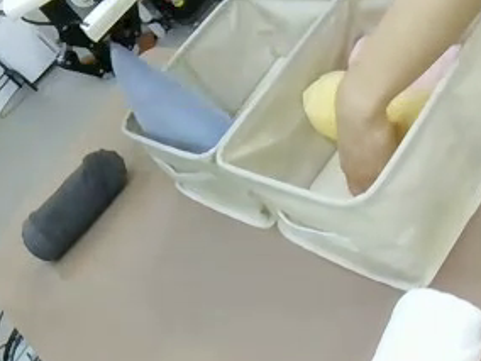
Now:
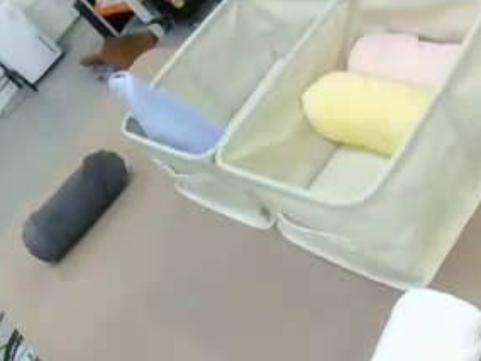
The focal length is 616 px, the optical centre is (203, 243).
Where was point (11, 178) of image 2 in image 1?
[10, 178]
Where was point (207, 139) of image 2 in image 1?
[208, 138]
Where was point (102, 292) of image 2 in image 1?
[102, 291]
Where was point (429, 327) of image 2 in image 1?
[430, 328]
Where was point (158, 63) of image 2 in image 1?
[158, 62]
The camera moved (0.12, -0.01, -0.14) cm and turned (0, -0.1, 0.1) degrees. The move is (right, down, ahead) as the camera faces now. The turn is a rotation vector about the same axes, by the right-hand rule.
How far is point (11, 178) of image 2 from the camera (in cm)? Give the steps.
Same point in image 1: (10, 178)
Lens distortion: too large to triangulate
Estimated depth ≈ 357.3 cm
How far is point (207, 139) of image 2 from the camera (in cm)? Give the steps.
Same point in image 1: (208, 138)
Lens distortion: small
Corrected for the turn = (208, 138) rotated by (0, 0.1, -0.1) degrees = (209, 138)
Disparity in x = 209 − 207 = 2 px, too small to triangulate
Estimated depth ≈ 76.3 cm
